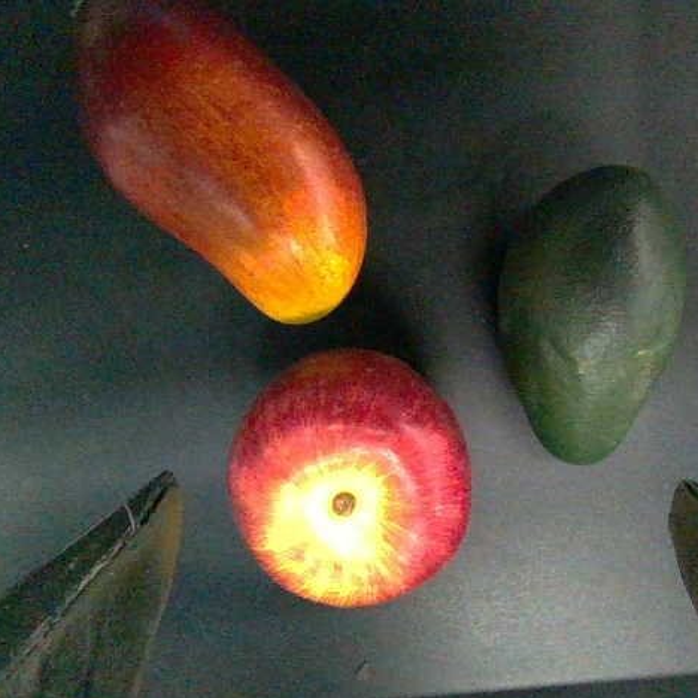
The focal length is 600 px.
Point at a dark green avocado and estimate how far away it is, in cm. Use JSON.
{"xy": [592, 313], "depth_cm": 17.1}
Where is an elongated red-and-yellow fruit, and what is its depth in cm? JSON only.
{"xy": [228, 149], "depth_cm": 17.1}
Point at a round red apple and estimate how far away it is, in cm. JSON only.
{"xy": [349, 478], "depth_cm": 16.4}
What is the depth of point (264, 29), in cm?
22.2
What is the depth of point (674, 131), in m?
0.220
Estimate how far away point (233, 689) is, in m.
0.251
